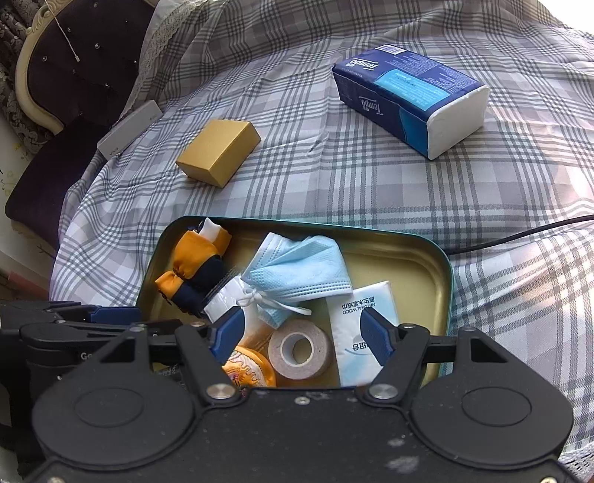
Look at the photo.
For this image, determine the depth of the spot at (x=66, y=206).
1) 133 mm
2) 249 mm
3) 466 mm
3
How far is the spot at (x=172, y=228) from the spot at (x=66, y=206)?
1) 215 mm
2) 436 mm
3) 106 mm
2
Camera distance of the spot at (x=187, y=116)?
1) 996 mm
2) 491 mm
2
closest to cam between the spot at (x=172, y=228) and the spot at (x=358, y=21)?
1) the spot at (x=358, y=21)
2) the spot at (x=172, y=228)
2
how much further back is the spot at (x=225, y=63) compared to the spot at (x=84, y=245)
1) 239 mm
2) 1021 mm
3) 2111 mm
4) 494 mm
1
Where along the depth axis is the spot at (x=93, y=209), counting from the camera?
1) 47 mm
2) 378 mm
3) 95 mm
4) 189 mm
2
Between the spot at (x=187, y=116) and the spot at (x=93, y=209), what's the distance?
1) 551 mm
2) 263 mm
3) 1156 mm
2
